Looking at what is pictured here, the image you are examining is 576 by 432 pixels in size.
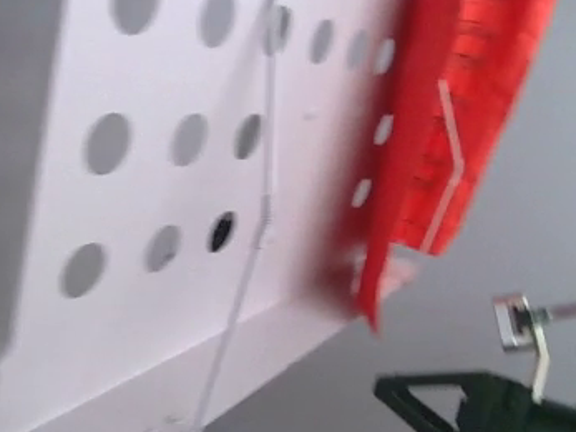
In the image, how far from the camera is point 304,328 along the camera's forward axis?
0.358 meters

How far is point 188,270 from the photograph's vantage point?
0.873ft

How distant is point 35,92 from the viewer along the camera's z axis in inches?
27.52

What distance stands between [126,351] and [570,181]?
67.4cm

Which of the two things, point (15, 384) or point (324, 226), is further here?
point (324, 226)

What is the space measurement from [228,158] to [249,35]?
4.8 cm

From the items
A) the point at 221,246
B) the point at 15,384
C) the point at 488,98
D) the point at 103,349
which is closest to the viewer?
the point at 15,384

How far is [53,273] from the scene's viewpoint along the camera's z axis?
189 millimetres

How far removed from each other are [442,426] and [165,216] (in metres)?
0.314

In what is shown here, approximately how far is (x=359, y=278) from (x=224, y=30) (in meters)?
0.202

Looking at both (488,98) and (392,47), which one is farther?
(488,98)

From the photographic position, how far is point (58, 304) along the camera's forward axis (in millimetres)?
197

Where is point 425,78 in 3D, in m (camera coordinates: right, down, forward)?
(0.070, -0.070, 0.351)

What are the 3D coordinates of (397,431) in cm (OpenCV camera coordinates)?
(14.6, 29.0, 88.7)

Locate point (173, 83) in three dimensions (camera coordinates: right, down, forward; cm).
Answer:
(-3.8, -4.3, 21.3)

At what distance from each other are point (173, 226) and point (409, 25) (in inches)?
7.61

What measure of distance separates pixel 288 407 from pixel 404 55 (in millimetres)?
711

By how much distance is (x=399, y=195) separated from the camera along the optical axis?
36.8 centimetres

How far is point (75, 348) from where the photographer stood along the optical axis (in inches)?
8.37

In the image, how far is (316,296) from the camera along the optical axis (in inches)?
15.51

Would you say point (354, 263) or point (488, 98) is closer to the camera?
point (354, 263)

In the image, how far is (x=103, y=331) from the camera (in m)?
0.225

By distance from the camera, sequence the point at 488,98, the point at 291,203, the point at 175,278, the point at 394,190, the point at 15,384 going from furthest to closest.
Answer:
the point at 488,98 → the point at 394,190 → the point at 291,203 → the point at 175,278 → the point at 15,384
